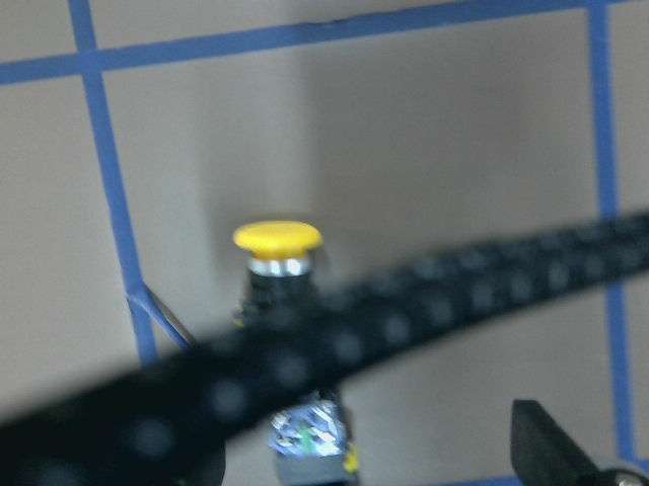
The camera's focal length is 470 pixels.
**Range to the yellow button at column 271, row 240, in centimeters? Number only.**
20.3

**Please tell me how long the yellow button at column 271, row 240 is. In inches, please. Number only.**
1.6

